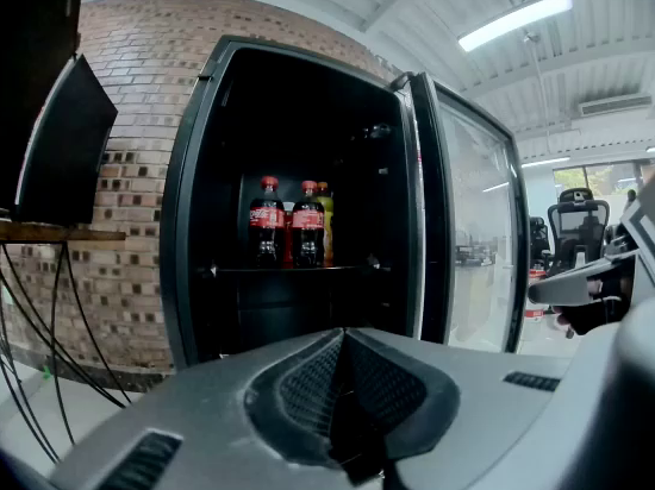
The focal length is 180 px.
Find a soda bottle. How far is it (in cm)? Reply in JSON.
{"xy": [307, 228], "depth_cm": 36.3}
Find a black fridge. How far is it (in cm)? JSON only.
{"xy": [413, 163], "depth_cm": 30.1}
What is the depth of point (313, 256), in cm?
36.9
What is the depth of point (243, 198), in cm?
47.6
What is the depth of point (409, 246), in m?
0.302
